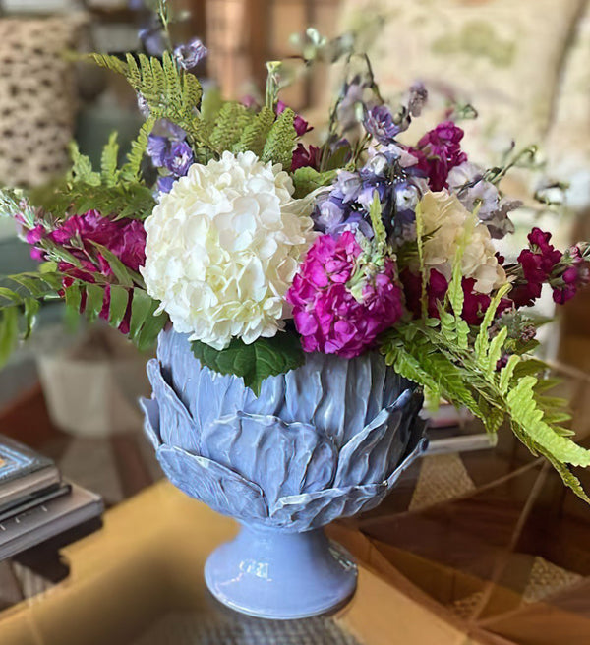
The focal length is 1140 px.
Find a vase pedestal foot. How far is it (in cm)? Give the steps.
Pixel: (281, 573)
Opposite edges: (205, 571), (356, 575)
Span in pixels = √((356 - 205)² + (575 - 571)²) = 151 px
Actual span ≈ 13.6 cm
Depth = focal length × actual span / span in pixels = 1140 × 13.6 / 151 = 102.7 cm
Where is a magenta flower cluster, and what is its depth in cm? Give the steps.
Pixel: (338, 303)
Opposite edges: (323, 235), (358, 355)
Span in pixels = √((358 - 323)² + (355 - 235)²) = 125 px
Actual span ≈ 9.1 cm
Depth = focal length × actual span / span in pixels = 1140 × 9.1 / 125 = 83.0 cm
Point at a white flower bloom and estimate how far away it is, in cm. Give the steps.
Pixel: (226, 250)
Opposite edges: (201, 340), (252, 153)
Span in pixels = √((252 - 201)² + (340 - 153)²) = 194 px
Actual span ≈ 14.3 cm
Depth = focal length × actual span / span in pixels = 1140 × 14.3 / 194 = 84.0 cm
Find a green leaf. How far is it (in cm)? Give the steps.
Pixel: (254, 358)
Opposite edges: (200, 360), (303, 355)
Span in pixels = √((303 - 200)² + (360 - 355)²) = 103 px
Actual span ≈ 7.8 cm
Depth = focal length × actual span / span in pixels = 1140 × 7.8 / 103 = 86.3 cm
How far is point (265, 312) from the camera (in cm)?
85.1
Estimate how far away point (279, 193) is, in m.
0.854
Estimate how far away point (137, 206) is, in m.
0.948
